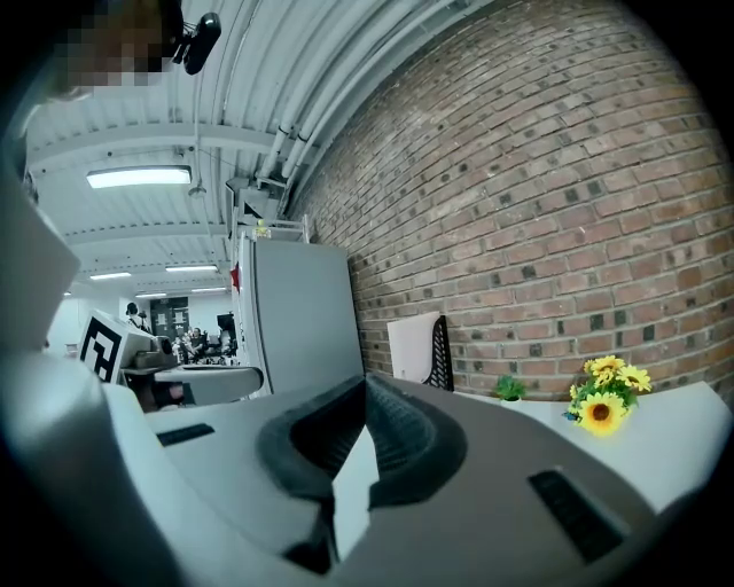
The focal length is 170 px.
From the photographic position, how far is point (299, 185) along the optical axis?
5.753ft

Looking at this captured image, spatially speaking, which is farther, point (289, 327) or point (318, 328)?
point (318, 328)

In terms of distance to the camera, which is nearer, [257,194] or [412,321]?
[412,321]

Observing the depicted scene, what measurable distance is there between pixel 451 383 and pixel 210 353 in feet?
18.159

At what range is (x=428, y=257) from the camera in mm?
657

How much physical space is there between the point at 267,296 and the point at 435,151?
0.920 meters

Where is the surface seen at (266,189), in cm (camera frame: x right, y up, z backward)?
(-110.0, 113.3, -160.9)

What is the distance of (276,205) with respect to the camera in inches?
72.75

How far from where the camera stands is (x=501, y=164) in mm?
396

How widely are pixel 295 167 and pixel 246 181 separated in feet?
2.554

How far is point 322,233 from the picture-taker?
1.326 m

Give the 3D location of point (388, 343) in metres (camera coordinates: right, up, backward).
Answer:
(0.115, -0.265, -0.858)

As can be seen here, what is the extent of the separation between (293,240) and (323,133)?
107.2 centimetres

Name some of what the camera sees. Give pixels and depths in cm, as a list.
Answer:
- folder (412,345): 51.6 cm

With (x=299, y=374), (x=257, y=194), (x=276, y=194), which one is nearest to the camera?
(x=299, y=374)

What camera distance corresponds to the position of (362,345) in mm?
1019

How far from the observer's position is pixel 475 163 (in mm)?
461

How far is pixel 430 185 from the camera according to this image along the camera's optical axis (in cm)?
60.9
